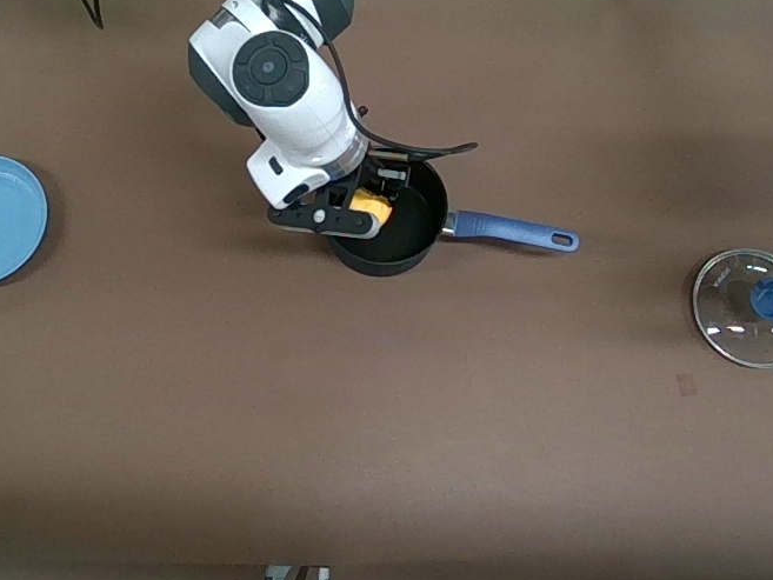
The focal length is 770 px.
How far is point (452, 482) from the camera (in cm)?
100.2
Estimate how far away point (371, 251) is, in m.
1.103
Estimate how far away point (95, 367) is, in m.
1.049
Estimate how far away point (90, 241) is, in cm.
111.0
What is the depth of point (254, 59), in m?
0.660
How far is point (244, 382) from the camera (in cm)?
104.0
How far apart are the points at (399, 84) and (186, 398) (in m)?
0.568
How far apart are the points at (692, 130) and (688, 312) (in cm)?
28.7
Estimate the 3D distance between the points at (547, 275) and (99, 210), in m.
0.653
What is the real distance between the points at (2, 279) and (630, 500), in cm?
89.8
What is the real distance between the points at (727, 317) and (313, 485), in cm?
61.8
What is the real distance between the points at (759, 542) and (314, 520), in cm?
56.8
